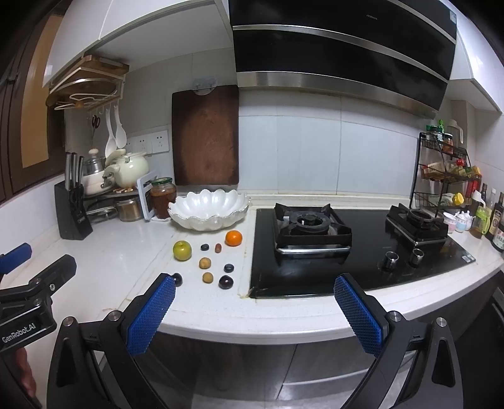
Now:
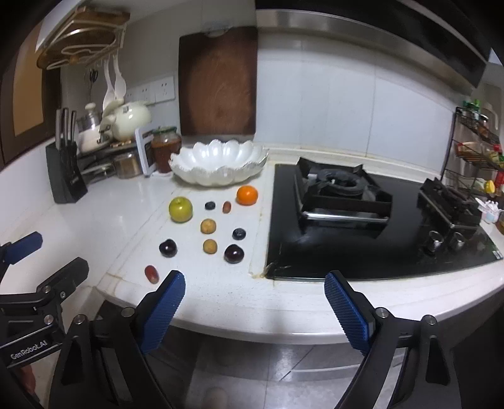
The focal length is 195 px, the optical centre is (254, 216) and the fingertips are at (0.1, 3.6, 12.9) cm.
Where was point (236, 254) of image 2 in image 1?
[227, 282]
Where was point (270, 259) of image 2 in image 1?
[253, 284]
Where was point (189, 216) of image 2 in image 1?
[189, 256]
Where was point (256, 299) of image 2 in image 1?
[244, 311]
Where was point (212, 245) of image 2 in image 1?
[209, 276]
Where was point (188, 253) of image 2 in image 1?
[192, 283]
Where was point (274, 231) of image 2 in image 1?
[255, 264]
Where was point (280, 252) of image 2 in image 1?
[260, 279]
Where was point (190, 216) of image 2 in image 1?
[190, 256]
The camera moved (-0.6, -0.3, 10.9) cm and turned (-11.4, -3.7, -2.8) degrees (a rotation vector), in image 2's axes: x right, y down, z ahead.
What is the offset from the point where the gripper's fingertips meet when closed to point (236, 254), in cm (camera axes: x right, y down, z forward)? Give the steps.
Match in image 1: (227, 282)
Lens distortion: too large to triangulate
Depth by eye ≈ 27.4 cm
Right of the camera ≈ -2.7 cm
Down from the camera ≈ 5.5 cm
From the fingertips = (right, down, depth) − fingertips = (-2.7, 5.5, 27.4) − (0.1, 3.6, 12.9) = (-2.8, 1.9, 14.5) cm
Would the fingertips close on that exact spot? no
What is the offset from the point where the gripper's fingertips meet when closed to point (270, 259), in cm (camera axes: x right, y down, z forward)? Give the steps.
Match in image 1: (253, 284)
Lens distortion: too large to triangulate
Depth by eye ≈ 28.0 cm
Right of the camera = (x − centre x) × depth / focal length = (270 − 254) × 28.0 / 195 = 2.3 cm
Down from the camera = (y − centre y) × depth / focal length = (259 − 216) × 28.0 / 195 = 6.2 cm
From the fingertips = (right, down, depth) − fingertips = (2.3, 6.2, 28.0) − (0.1, 3.6, 12.9) = (2.2, 2.6, 15.1) cm
Would the fingertips close on that exact spot? no
